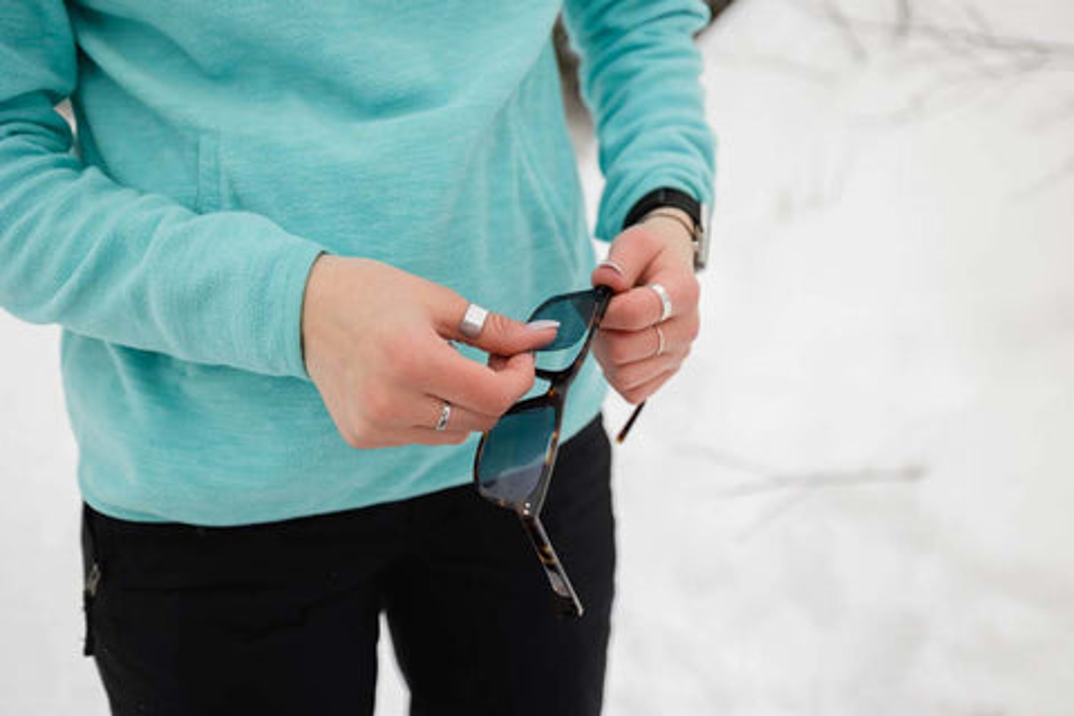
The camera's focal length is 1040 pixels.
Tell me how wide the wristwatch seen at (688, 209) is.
roughly 1.7 in

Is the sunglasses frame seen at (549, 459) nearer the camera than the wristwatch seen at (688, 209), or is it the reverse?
the sunglasses frame

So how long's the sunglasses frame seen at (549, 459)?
roughly 5.7 in

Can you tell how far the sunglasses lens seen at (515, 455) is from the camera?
roughly 19.1 in

